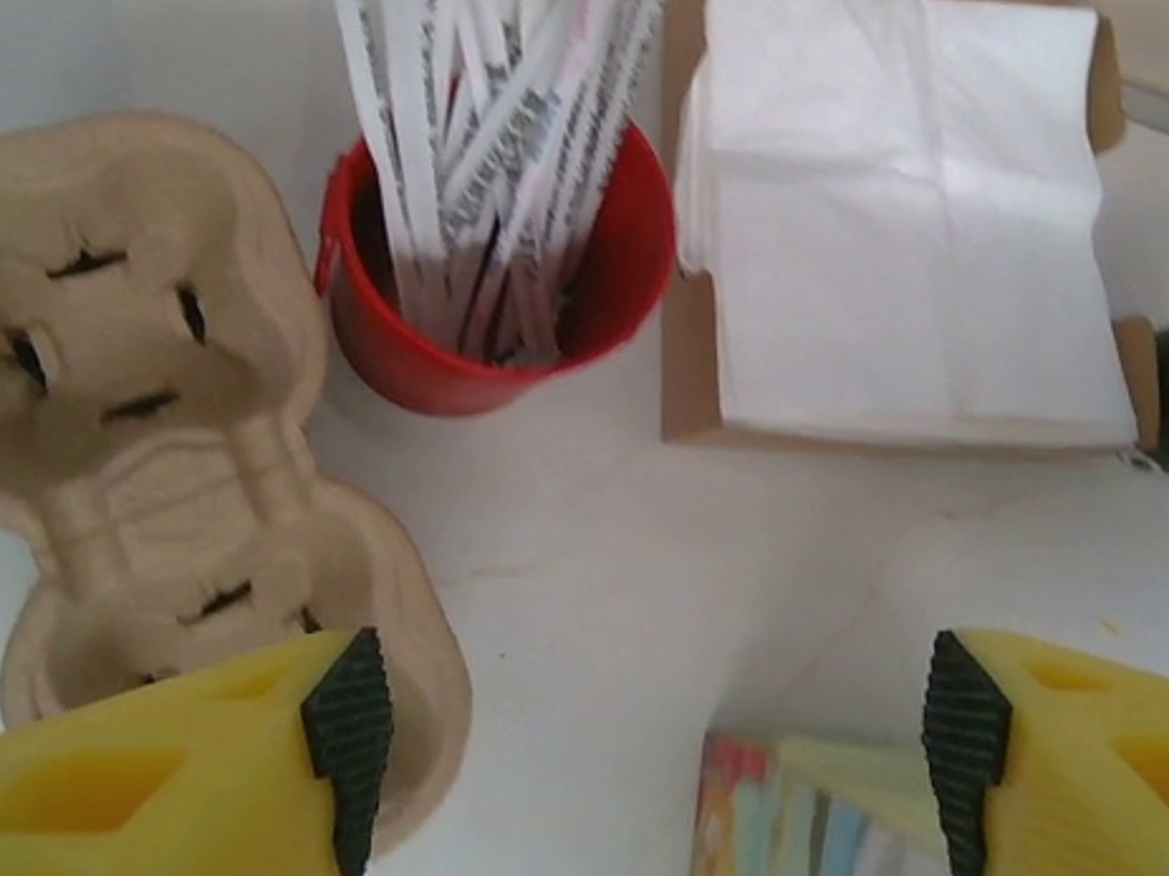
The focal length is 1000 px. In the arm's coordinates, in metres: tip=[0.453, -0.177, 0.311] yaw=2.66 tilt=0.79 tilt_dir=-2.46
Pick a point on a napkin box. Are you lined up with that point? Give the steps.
Napkin box: pixel (902, 210)
Where the gripper would land, going straight down: (384, 612)
Error right in the picture ≈ 0.210 m
Error up in the picture ≈ 0.158 m
Picture right, in the arm's axes = (cos(yaw), sin(yaw)) = (cos(2.66), sin(2.66)) = (-0.886, 0.463)
Picture up, in the arm's axes = (-sin(yaw), cos(yaw)) = (-0.463, -0.886)
Move = error right × picture right + error up × picture up = 0.210 × (-0.886, 0.463) + 0.158 × (-0.463, -0.886) = (-0.259, -0.043) m
Target = tip + move = (0.453, -0.177) + (-0.259, -0.043) = (0.194, -0.220) m
Distance to move = √((-0.259)² + (-0.043)²) = 0.263 m
Lined up (within 0.02 m)? 0.263 ≥ 0.02, so no
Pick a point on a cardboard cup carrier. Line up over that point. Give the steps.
Cardboard cup carrier: pixel (132, 463)
Where the gripper would land, going straight down: (384, 612)
Error right in the picture ≈ -0.068 m
Error up in the picture ≈ 0.039 m
Picture right, in the arm's axes = (cos(yaw), sin(yaw)) = (cos(2.66), sin(2.66)) = (-0.886, 0.463)
Picture up, in the arm's axes = (-sin(yaw), cos(yaw)) = (-0.463, -0.886)
Move = error right × picture right + error up × picture up = -0.068 × (-0.886, 0.463) + 0.039 × (-0.463, -0.886) = (0.042, -0.066) m
Target = tip + move = (0.453, -0.177) + (0.042, -0.066) = (0.495, -0.243) m
Distance to move = √(0.042² + (-0.066)²) = 0.078 m
Lined up to begin with (within 0.02 m)? 0.078 ≥ 0.02, so no
